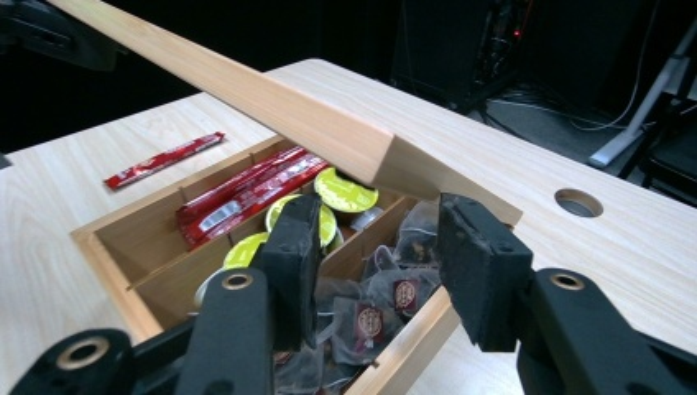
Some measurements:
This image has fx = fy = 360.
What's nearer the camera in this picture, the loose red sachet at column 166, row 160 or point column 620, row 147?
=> the loose red sachet at column 166, row 160
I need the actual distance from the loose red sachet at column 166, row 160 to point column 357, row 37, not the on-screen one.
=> about 146.7 cm
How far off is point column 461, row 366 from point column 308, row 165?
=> about 19.8 cm
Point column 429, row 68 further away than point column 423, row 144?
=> yes
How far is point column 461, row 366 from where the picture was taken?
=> about 26.1 cm
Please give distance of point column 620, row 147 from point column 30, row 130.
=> about 225.3 cm
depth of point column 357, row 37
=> about 169.2 cm
